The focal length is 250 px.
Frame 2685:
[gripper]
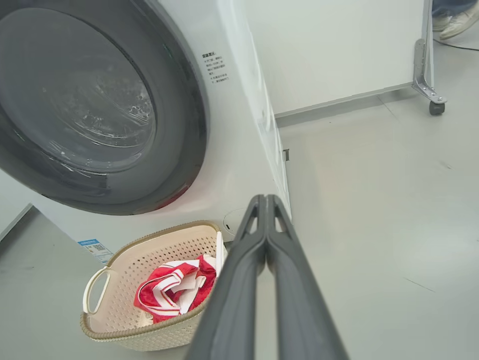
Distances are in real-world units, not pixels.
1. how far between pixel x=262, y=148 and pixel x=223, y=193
13 cm
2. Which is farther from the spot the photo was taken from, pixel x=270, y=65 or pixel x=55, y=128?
Pixel x=270, y=65
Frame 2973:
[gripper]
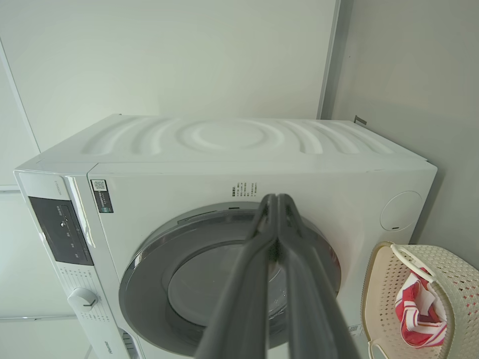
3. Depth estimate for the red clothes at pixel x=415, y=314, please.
41 cm
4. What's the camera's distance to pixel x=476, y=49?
42 cm
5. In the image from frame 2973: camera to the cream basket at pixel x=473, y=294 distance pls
33 cm
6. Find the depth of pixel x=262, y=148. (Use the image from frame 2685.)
46 cm
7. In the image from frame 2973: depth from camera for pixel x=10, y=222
105 cm
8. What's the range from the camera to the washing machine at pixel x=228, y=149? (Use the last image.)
52 cm
